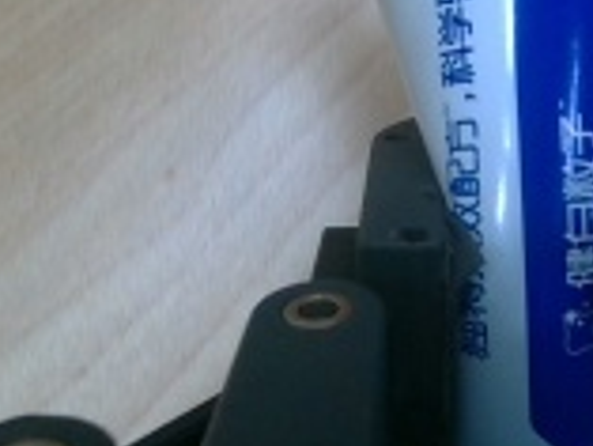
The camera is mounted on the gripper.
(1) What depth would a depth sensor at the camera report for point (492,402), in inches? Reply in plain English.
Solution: It's 3.3 in away.
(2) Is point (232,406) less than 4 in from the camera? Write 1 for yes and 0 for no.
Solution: 1
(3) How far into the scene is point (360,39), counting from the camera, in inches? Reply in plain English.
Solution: Depth: 6.7 in.
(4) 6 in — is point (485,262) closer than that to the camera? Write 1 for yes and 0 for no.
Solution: 1
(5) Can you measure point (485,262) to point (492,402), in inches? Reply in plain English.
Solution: About 0.6 in, straight-line.
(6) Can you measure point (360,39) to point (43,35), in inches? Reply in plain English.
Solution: That's roughly 2.5 in.
